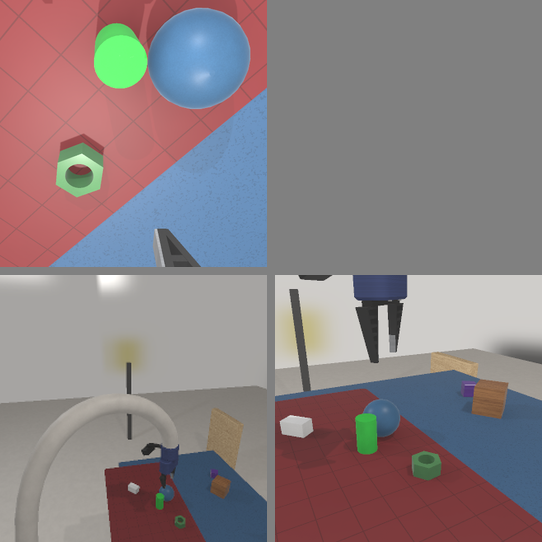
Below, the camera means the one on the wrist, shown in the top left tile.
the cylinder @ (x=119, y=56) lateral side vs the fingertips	right
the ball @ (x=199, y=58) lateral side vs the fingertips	right
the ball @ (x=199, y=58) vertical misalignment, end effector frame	4.7 cm up
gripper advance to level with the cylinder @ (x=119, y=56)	10.3 cm
